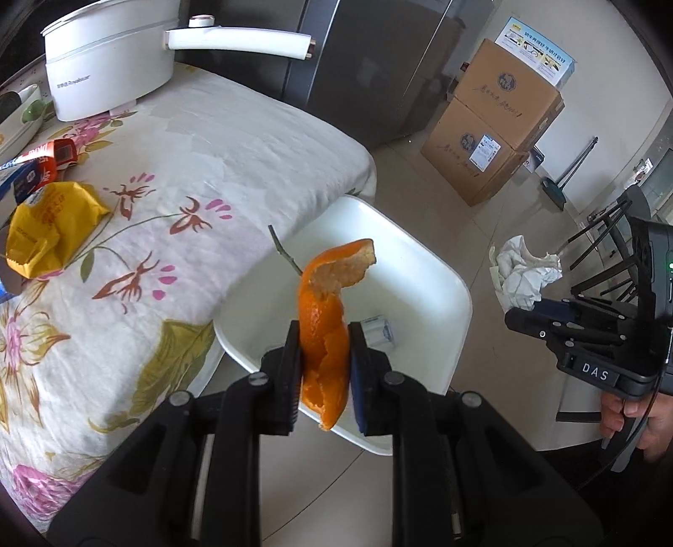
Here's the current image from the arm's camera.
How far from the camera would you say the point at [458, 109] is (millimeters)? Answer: 741 millimeters
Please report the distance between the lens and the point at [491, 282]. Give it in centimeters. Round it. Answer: 71 centimeters
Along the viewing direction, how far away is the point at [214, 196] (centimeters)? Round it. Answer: 19 centimeters
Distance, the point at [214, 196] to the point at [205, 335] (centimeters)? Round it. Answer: 11 centimeters
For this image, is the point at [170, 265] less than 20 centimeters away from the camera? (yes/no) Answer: Yes
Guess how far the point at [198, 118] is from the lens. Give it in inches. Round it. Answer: 10 inches
